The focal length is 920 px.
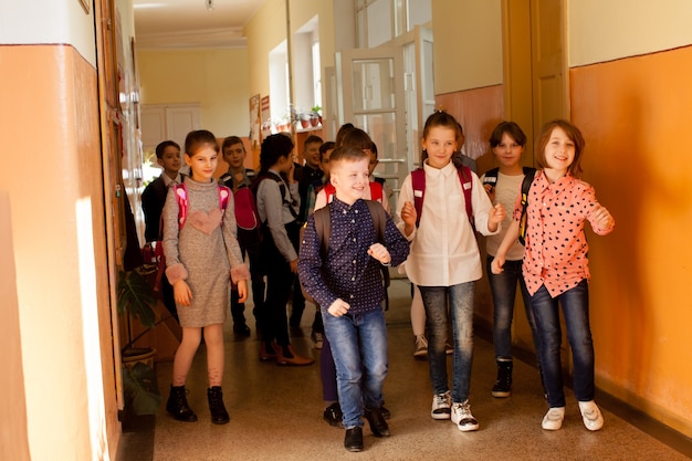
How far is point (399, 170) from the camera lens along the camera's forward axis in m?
8.90

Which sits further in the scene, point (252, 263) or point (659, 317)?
point (252, 263)

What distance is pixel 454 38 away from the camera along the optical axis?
673 centimetres

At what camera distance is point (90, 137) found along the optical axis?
3484mm

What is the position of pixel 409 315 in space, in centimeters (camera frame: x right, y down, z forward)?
(49, 65, 707)

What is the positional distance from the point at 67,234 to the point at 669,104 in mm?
2516

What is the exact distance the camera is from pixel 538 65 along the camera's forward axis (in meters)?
5.73

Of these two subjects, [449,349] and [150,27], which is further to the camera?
[150,27]

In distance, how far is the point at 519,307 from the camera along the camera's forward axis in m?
5.75

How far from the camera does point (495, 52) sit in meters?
6.01

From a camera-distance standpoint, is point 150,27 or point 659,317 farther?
point 150,27

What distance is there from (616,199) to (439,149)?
92cm

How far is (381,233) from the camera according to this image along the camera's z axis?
12.9 ft

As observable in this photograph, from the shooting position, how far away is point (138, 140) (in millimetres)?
9188

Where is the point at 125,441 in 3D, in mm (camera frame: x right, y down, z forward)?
(-1019, 976, 4270)

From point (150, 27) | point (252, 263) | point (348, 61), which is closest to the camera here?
point (252, 263)

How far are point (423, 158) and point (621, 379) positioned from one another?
56.9 inches

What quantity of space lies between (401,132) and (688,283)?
16.9ft

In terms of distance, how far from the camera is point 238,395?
500 centimetres

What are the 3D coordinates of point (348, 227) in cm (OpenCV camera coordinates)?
(1, -1, 388)

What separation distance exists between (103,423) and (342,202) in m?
1.31

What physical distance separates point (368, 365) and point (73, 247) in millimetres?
1468

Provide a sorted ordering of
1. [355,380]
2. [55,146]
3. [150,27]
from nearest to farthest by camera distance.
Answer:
1. [55,146]
2. [355,380]
3. [150,27]
